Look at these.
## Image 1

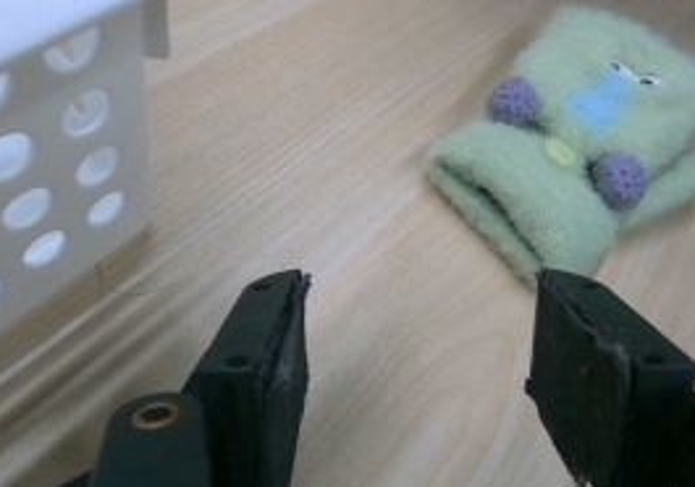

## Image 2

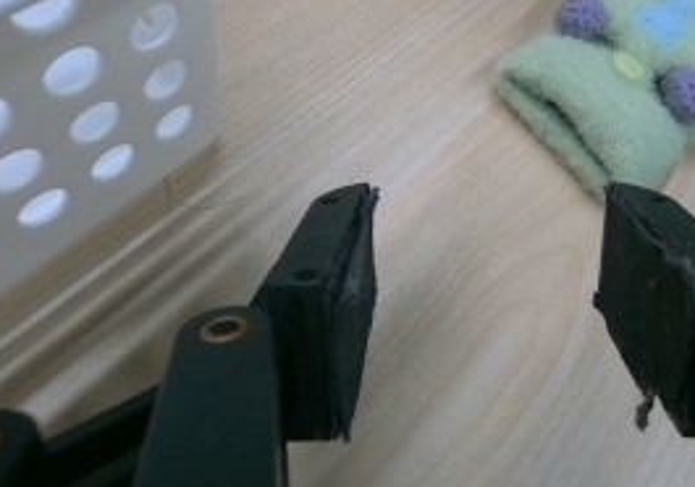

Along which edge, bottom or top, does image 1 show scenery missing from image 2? top
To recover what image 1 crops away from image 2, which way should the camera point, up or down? down
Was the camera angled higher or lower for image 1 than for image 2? higher
